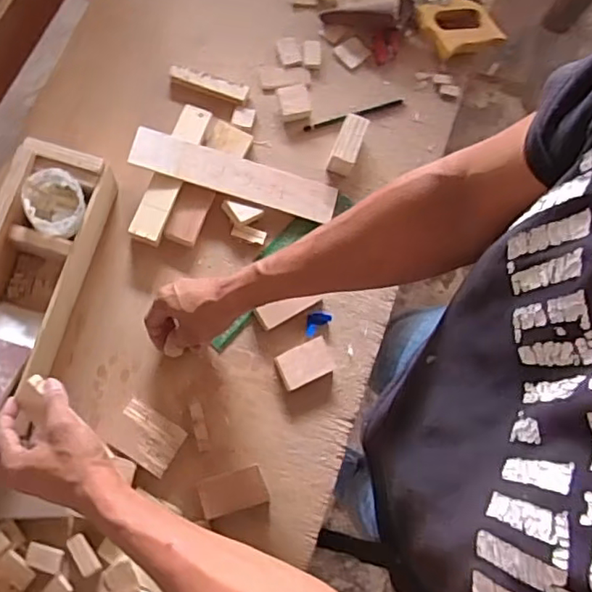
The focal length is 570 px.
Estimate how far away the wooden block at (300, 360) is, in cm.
67.8
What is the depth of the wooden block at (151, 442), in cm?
65.2
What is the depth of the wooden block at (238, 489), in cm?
64.0
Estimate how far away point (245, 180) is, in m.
0.714
